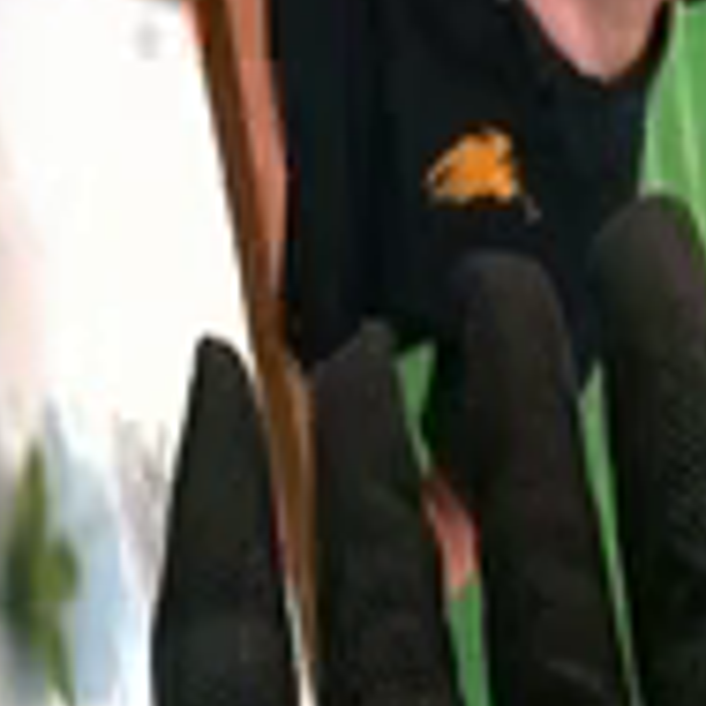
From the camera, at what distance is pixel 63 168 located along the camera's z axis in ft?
1.046

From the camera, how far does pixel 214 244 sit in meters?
0.448

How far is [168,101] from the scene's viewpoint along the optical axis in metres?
0.422

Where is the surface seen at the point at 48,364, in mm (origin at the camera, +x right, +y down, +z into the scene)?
(-95, 3, 290)

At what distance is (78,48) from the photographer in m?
0.344

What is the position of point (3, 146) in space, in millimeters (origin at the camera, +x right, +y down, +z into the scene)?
(-105, -34, 287)

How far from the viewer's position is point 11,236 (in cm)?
28.1

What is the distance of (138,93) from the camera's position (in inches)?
15.36

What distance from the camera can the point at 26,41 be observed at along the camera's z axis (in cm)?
30.8

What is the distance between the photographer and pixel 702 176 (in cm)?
125.7

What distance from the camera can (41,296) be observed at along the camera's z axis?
293mm
